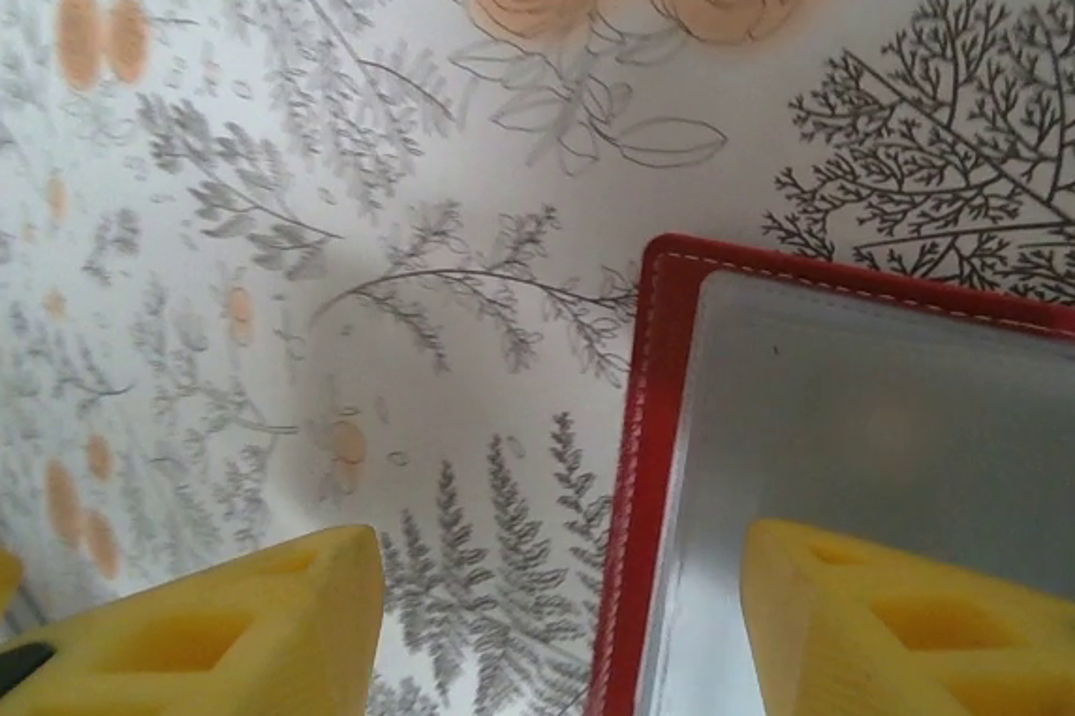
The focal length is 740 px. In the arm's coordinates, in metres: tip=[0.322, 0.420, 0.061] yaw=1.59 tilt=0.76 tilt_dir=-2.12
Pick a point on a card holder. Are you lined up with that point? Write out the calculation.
Card holder: at (647, 446)
Spot straight below the gripper: (693, 481)
Error right in the image ≈ -0.009 m
Error up in the image ≈ 0.005 m
Image right, in the arm's axes = (cos(yaw), sin(yaw)) = (cos(1.59), sin(1.59)) = (-0.019, 1.000)
Image up, in the arm's axes = (-sin(yaw), cos(yaw)) = (-1.000, -0.019)
Move = error right × image right + error up × image up = -0.009 × (-0.019, 1.000) + 0.005 × (-1.000, -0.019) = (-0.005, -0.009) m
New position = tip + move = (0.322, 0.420) + (-0.005, -0.009) = (0.317, 0.411) m
Distance to move = √((-0.005)² + (-0.009)²) = 0.010 m
Lined up (within 0.02 m)? 0.010 < 0.02, so yes
